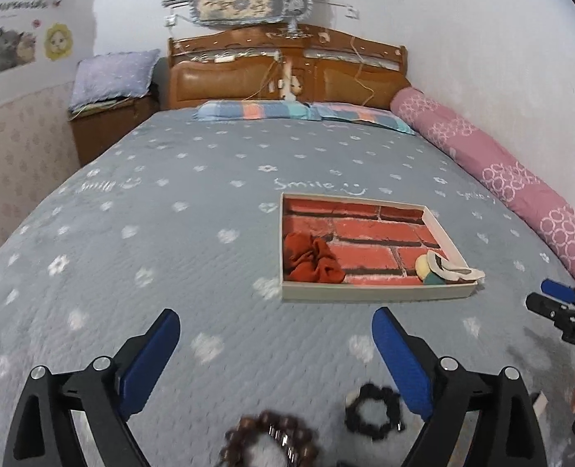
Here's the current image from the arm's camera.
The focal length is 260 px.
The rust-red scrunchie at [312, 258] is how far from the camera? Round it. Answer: Its depth is about 36 cm.
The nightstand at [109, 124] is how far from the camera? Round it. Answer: Its depth is about 129 cm.
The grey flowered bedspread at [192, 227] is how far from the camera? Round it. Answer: Its depth is about 46 cm.
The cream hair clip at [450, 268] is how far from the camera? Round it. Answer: Its depth is about 36 cm.
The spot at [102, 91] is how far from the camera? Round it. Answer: Its depth is about 117 cm.
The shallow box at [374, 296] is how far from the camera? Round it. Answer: Its depth is about 33 cm.
